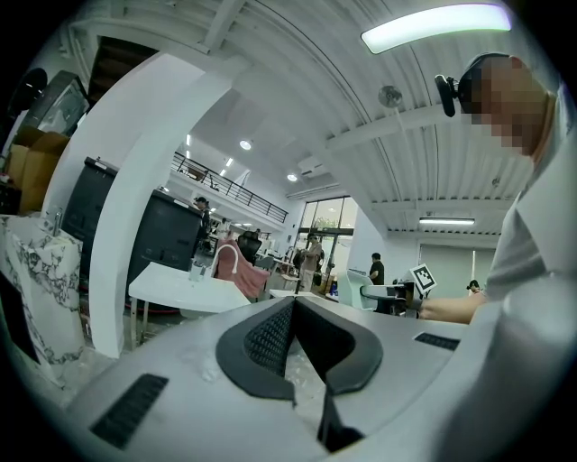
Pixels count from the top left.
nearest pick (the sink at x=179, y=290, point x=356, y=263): the sink at x=179, y=290
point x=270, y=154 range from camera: 5.53 m
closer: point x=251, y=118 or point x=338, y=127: point x=338, y=127
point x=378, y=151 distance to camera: 1.56 m
